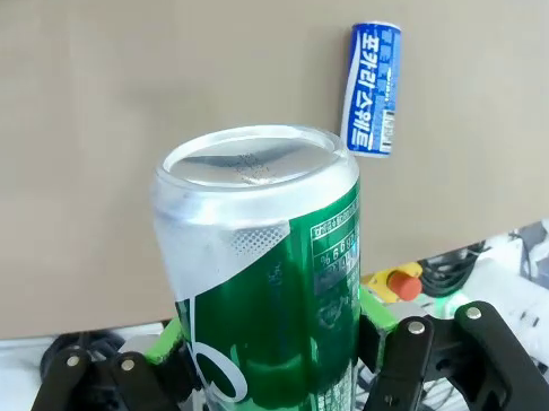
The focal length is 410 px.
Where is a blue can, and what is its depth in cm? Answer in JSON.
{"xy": [372, 88], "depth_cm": 38.0}
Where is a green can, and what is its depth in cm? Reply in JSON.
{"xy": [268, 280], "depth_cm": 9.2}
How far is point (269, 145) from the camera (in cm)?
11.0
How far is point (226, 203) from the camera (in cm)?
8.9
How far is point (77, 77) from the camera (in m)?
0.35
